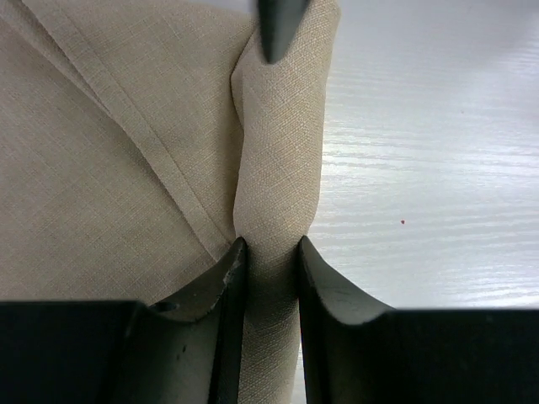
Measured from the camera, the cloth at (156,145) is 153 millimetres away.
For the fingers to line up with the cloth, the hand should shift 53 millimetres left.
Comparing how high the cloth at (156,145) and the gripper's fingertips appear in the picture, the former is higher.
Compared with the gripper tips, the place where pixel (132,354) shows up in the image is lower.
